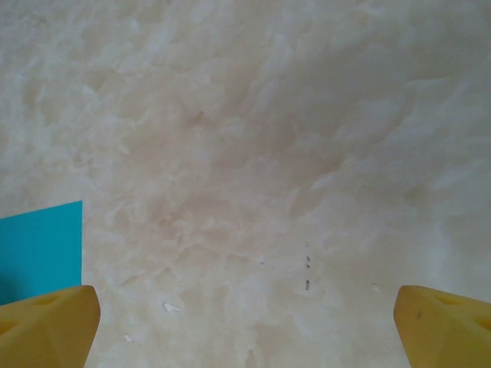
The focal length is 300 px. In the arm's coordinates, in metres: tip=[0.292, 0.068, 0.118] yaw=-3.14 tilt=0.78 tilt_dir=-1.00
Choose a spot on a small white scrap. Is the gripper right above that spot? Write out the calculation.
Small white scrap: at (169, 308)
Going straight down, the gripper lands at: (328, 272)
Offset right in the image ≈ -0.125 m
Offset up in the image ≈ -0.032 m
Image right, in the arm's axes = (cos(yaw), sin(yaw)) = (cos(-3.14), sin(-3.14)) = (-1.000, -0.002)
Image up, in the arm's axes = (-sin(yaw), cos(yaw)) = (0.002, -1.000)
Move = offset right × image right + offset up × image up = -0.125 × (-1.000, -0.002) + (-0.032) × (0.002, -1.000) = (0.125, 0.032) m
Target = tip + move = (0.292, 0.068) + (0.125, 0.032) = (0.417, 0.100) m
Length of the move = √(0.125² + 0.032²) = 0.129 m
Lined up (within 0.02 m)? 0.129 ≥ 0.02, so no
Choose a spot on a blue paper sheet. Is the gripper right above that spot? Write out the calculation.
Blue paper sheet: at (40, 241)
Going straight down, the gripper lands at: (328, 272)
Offset right in the image ≈ -0.309 m
Offset up in the image ≈ 0.021 m
Image right, in the arm's axes = (cos(yaw), sin(yaw)) = (cos(-3.14), sin(-3.14)) = (-1.000, -0.002)
Image up, in the arm's axes = (-sin(yaw), cos(yaw)) = (0.002, -1.000)
Move = offset right × image right + offset up × image up = -0.309 × (-1.000, -0.002) + 0.021 × (0.002, -1.000) = (0.309, -0.020) m
Target = tip + move = (0.292, 0.068) + (0.309, -0.020) = (0.601, 0.048) m
Length of the move = √(0.309² + (-0.020)²) = 0.310 m
Lined up (within 0.02 m)? 0.310 ≥ 0.02, so no
